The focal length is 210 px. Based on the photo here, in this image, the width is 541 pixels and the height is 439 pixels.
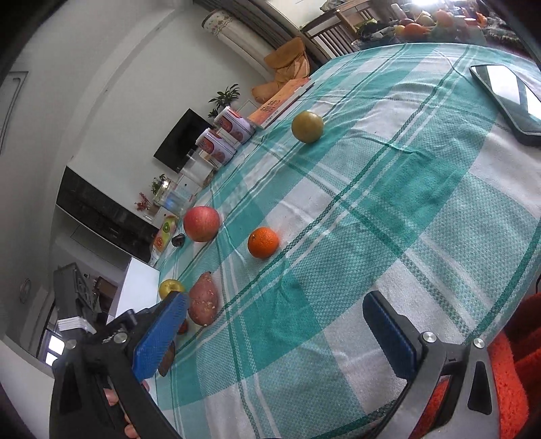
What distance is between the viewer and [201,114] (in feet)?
7.914

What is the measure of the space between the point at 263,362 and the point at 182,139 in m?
3.015

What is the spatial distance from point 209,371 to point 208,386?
0.73 inches

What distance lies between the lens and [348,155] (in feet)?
0.717

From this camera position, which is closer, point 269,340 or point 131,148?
point 269,340

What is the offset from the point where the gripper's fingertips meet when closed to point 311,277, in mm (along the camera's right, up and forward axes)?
(31, -2, 43)

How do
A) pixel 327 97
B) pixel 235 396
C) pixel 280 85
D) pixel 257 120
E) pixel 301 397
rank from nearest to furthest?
pixel 301 397
pixel 235 396
pixel 327 97
pixel 257 120
pixel 280 85

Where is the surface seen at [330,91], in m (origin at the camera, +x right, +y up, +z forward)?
(0.120, 0.301, 0.356)

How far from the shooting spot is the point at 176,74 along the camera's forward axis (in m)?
1.988

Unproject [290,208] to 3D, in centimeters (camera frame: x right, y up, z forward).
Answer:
(2.0, 2.9, 24.7)

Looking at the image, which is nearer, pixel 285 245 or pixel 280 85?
pixel 285 245

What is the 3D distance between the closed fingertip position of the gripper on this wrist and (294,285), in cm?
5.6

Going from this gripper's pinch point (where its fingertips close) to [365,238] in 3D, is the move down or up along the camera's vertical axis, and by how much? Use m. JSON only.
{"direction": "up", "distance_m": 0.032}

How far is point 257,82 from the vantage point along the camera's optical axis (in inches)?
92.54

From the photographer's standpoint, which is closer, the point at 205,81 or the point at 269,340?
the point at 269,340

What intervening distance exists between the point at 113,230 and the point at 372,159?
378.7 cm

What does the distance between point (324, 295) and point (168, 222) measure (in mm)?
621

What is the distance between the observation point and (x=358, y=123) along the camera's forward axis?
236 mm

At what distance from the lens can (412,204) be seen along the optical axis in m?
0.135

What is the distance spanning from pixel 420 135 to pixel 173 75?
313.2 cm

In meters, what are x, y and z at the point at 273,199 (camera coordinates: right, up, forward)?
(0.000, 0.047, 0.289)

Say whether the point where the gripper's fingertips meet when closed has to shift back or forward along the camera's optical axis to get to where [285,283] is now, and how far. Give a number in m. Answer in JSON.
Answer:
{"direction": "forward", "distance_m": 0.060}

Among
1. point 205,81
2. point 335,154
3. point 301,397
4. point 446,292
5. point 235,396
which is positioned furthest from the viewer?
point 205,81

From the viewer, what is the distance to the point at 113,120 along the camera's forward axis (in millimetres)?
1999

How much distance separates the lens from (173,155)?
8.468ft

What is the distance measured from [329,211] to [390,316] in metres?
0.134

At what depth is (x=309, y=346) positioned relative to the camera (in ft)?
0.454
